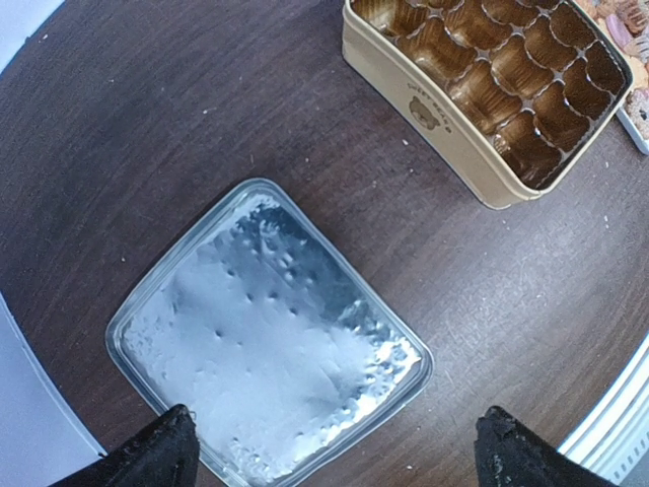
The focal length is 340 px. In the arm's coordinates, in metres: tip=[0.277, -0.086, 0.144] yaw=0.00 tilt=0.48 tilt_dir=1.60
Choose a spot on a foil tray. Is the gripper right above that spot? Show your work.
Foil tray: pixel (254, 327)
Going straight down, the gripper lands at: (339, 342)
Error right in the picture ~ -0.059 m
Error up in the picture ~ 0.009 m
Picture right, in the arm's axes = (cos(yaw), sin(yaw)) = (cos(0.00), sin(0.00)) = (1.000, 0.000)
Picture up, in the arm's axes = (-sin(yaw), cos(yaw)) = (0.000, 1.000)
Move = error right * picture right + error up * picture up = -0.059 * (1.000, 0.000) + 0.009 * (0.000, 1.000) = (-0.059, 0.009) m
Target = tip + move = (0.277, -0.086) + (-0.059, 0.009) = (0.218, -0.077) m
Length of the move = sqrt((-0.059)**2 + 0.009**2) = 0.060 m
Lined up (within 0.02 m)? 0.060 >= 0.02, so no
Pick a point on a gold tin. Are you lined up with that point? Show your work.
Gold tin: pixel (431, 58)
Going straight down, the gripper lands at: (339, 342)
Error right in the picture ~ 0.067 m
Error up in the picture ~ 0.203 m
Picture right, in the arm's axes = (cos(yaw), sin(yaw)) = (cos(0.00), sin(0.00)) = (1.000, 0.000)
Picture up, in the arm's axes = (-sin(yaw), cos(yaw)) = (0.000, 1.000)
Move = error right * picture right + error up * picture up = 0.067 * (1.000, 0.000) + 0.203 * (0.000, 1.000) = (0.067, 0.203) m
Target = tip + move = (0.277, -0.086) + (0.067, 0.203) = (0.344, 0.117) m
Length of the move = sqrt(0.067**2 + 0.203**2) = 0.214 m
Lined up (within 0.02 m)? 0.214 >= 0.02, so no
